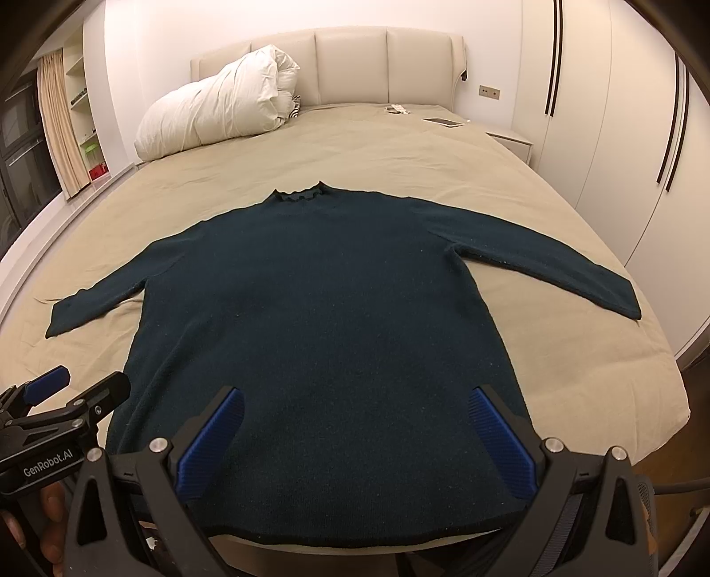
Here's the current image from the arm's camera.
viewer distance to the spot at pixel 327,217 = 41.1 centimeters
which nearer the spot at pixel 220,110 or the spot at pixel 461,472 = The spot at pixel 461,472
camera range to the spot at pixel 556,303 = 28.3 centimeters
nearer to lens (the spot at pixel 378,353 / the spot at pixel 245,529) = The spot at pixel 245,529
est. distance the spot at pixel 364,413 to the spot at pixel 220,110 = 124.7 centimeters
